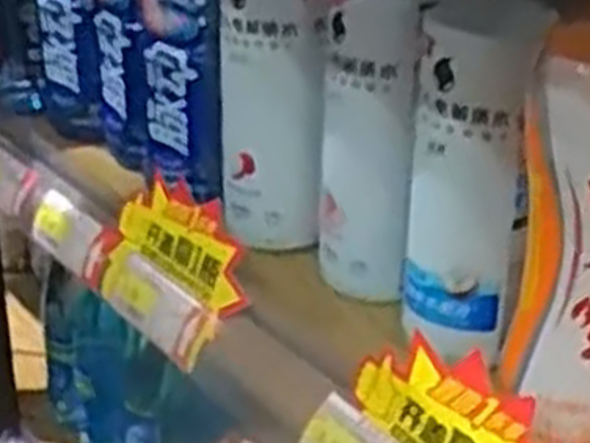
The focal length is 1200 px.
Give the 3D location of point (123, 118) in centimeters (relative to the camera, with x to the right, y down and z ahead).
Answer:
(-12.1, -7.2, 84.7)

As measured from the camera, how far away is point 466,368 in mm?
524

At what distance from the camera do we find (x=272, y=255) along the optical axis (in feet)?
2.342

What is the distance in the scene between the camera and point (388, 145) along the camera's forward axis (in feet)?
2.050

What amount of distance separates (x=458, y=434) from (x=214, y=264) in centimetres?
20.3

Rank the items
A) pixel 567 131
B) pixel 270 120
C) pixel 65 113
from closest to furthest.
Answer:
1. pixel 567 131
2. pixel 270 120
3. pixel 65 113

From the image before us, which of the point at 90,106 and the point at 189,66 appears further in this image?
the point at 90,106

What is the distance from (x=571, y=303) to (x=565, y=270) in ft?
0.048

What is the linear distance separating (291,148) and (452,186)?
0.147 meters

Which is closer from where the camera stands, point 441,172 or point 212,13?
point 441,172

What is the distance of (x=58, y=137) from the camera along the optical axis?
89.4 centimetres

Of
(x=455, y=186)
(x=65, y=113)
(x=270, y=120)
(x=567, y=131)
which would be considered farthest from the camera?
(x=65, y=113)

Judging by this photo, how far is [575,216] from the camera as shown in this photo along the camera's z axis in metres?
0.462

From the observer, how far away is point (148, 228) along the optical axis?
0.722 metres

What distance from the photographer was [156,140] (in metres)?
0.772

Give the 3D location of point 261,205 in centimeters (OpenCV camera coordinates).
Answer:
(-2.0, -1.0, 70.8)

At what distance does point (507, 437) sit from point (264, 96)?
269 millimetres

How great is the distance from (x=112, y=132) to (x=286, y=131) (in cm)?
21.2

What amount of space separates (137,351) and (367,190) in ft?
1.262

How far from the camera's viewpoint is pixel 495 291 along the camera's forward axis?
58.4 centimetres

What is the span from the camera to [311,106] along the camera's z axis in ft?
2.228

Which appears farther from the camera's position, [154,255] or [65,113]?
[65,113]

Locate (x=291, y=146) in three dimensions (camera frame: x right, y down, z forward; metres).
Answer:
(-0.002, -0.043, 0.693)
